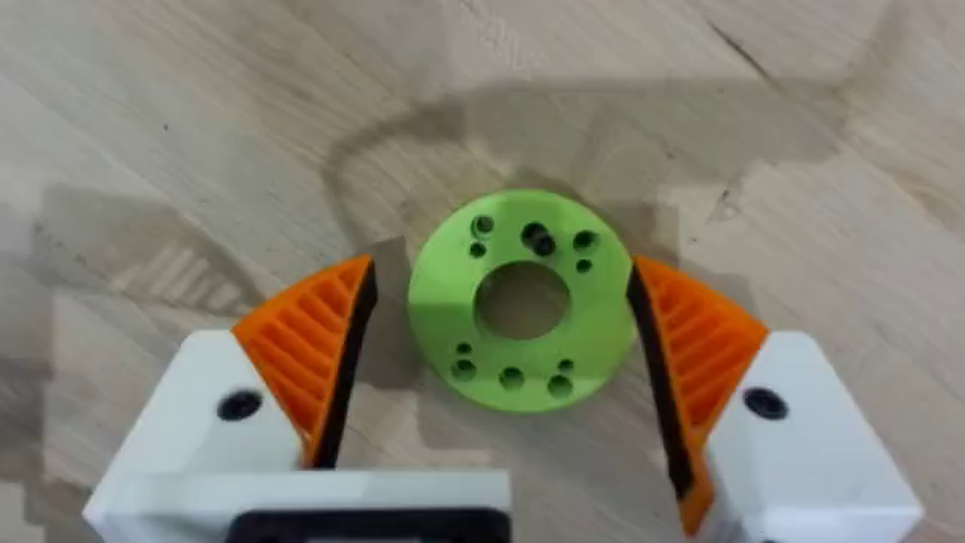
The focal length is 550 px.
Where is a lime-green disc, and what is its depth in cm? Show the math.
Pixel: (523, 376)
Edges: (521, 190), (521, 411)
Size in the image = 411 - 190 = 221 px
Actual size: about 8.7 cm
Depth = focal length * actual size / size in the image = 550 * 8.7 / 221 = 21.7 cm
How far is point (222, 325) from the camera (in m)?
0.24
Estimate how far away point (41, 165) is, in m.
0.23
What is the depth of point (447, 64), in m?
0.22
